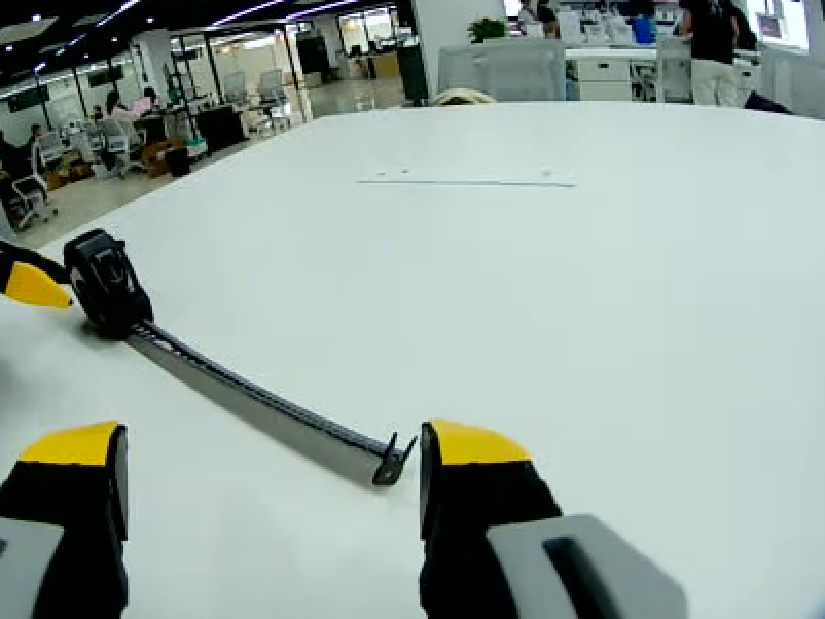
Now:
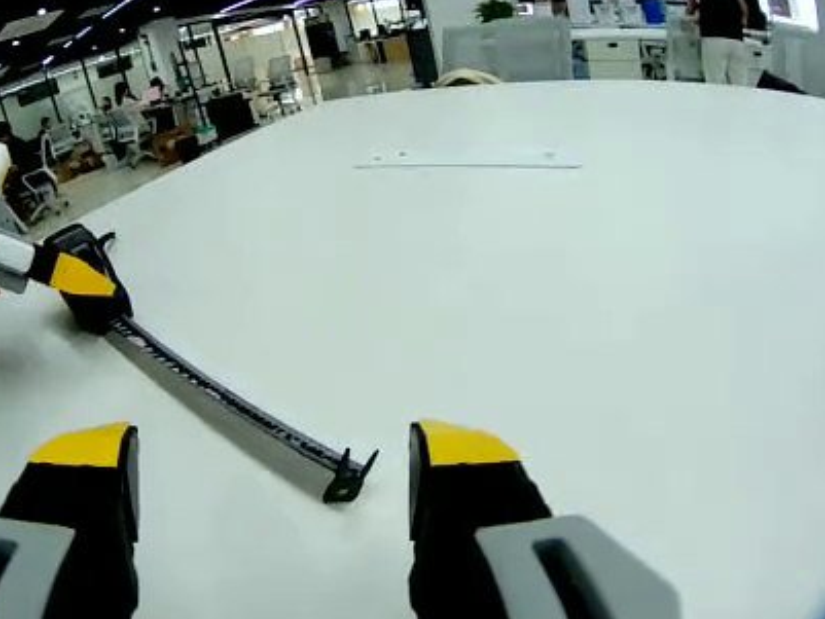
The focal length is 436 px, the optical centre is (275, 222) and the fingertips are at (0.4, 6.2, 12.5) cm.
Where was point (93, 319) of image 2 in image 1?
[113, 323]
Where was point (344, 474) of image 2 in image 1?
[390, 458]
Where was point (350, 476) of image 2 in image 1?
[395, 460]
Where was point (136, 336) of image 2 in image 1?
[161, 340]
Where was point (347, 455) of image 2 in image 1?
[393, 440]
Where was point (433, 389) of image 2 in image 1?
[447, 389]
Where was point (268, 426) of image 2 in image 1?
[306, 422]
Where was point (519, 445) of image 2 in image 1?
[528, 445]
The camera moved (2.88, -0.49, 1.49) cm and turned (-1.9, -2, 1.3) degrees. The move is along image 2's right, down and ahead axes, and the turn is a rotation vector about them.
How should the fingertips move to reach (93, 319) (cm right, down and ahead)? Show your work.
Match in image 1: (113, 323)
Lens distortion: too large to triangulate
Depth by eye ≈ 33.3 cm
Right of the camera ≈ -15.1 cm
Down from the camera ≈ 8.1 cm
From the fingertips = (right, down, depth) - fingertips = (-15.1, 8.1, 33.3) - (0.4, 6.2, 12.5) = (-15.5, 1.9, 20.8) cm
Between the fingers? no
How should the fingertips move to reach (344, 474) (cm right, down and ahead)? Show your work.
Match in image 1: (390, 458)
Lens distortion: too large to triangulate
Depth by eye ≈ 14.8 cm
Right of the camera ≈ 2.7 cm
Down from the camera ≈ 9.8 cm
From the fingertips = (right, down, depth) - fingertips = (2.7, 9.8, 14.8) - (0.4, 6.2, 12.5) = (2.3, 3.6, 2.3) cm
Between the fingers? no
